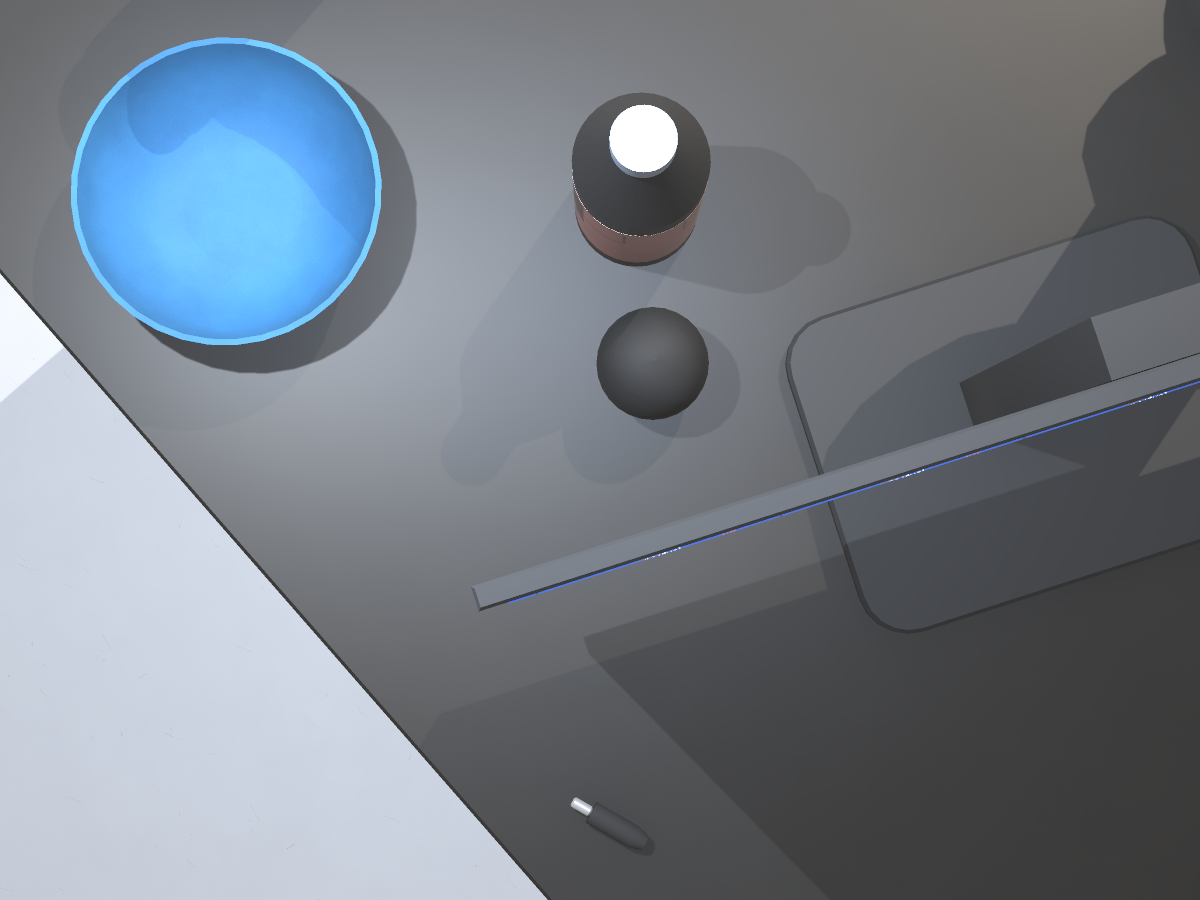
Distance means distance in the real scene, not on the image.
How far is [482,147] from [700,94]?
0.117 metres

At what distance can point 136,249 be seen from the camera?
1.005 meters

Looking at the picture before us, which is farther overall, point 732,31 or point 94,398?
point 94,398

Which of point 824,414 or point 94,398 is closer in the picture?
point 824,414

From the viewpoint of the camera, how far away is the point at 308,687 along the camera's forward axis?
166.0 cm

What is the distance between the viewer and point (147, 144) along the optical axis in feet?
3.313

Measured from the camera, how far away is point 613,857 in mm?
1006

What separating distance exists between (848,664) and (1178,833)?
18.9 cm

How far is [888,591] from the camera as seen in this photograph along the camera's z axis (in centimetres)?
100.3

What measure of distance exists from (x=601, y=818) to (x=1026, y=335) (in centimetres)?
32.9

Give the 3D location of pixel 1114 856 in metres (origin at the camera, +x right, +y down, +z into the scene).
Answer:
(0.263, 0.208, 1.006)

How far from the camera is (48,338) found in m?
1.677

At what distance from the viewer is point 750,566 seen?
1014 millimetres

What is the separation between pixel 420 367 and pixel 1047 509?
13.02 inches

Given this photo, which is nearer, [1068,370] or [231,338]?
[1068,370]

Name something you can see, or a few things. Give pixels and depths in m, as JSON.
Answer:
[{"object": "bowl", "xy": [226, 191], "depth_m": 1.021}, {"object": "monitor", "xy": [1004, 494], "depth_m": 1.006}]

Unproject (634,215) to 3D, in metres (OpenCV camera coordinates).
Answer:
(0.016, -0.108, 0.902)

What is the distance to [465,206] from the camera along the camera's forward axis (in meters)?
1.025
